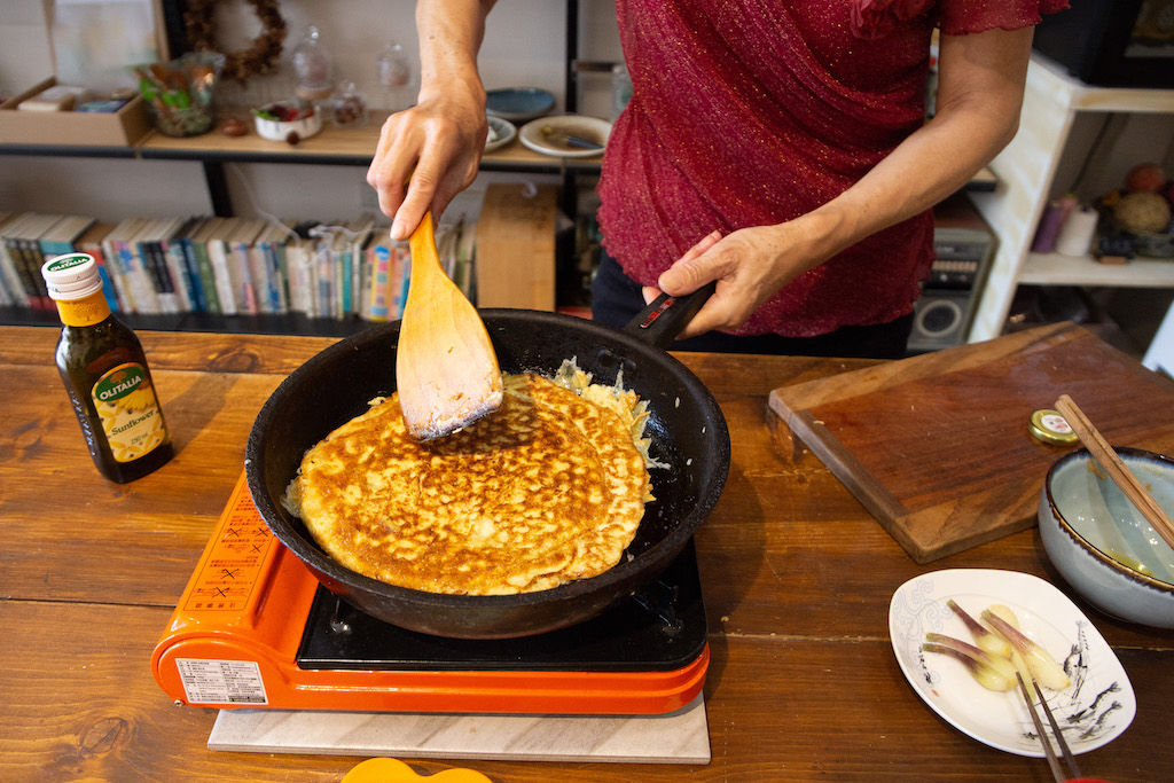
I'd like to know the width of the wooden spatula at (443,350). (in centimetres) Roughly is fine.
about 7 centimeters
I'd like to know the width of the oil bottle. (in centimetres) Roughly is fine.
about 6 centimeters
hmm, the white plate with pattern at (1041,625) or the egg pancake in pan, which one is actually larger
the egg pancake in pan
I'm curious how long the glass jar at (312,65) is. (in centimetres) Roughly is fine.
about 12 centimeters
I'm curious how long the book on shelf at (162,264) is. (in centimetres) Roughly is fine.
about 16 centimeters
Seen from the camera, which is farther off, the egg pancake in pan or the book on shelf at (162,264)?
the book on shelf
